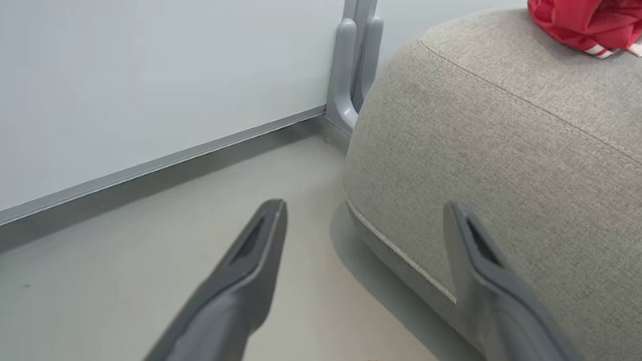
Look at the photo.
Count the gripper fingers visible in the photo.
There are two gripper fingers.
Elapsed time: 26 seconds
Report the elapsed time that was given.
26 seconds
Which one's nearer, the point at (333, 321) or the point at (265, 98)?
The point at (333, 321).
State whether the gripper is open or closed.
The gripper is open.
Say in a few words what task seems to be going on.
Unclear, possibly picking up the red cloth
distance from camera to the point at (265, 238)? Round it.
Roughly 9 cm.
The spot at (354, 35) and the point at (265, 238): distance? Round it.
Roughly 64 cm.
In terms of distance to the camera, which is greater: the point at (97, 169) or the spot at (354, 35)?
The spot at (354, 35).
